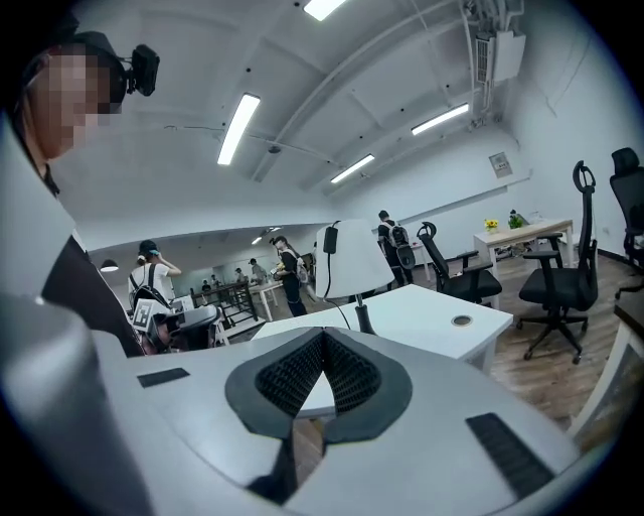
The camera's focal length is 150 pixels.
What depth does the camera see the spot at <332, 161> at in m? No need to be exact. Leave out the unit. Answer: 3.3
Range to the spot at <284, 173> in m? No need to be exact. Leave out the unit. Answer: 3.8
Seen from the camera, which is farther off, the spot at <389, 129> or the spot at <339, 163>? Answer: spot at <339, 163>
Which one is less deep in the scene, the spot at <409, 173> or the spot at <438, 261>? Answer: spot at <438, 261>
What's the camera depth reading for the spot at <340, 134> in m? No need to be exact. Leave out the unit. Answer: 2.8
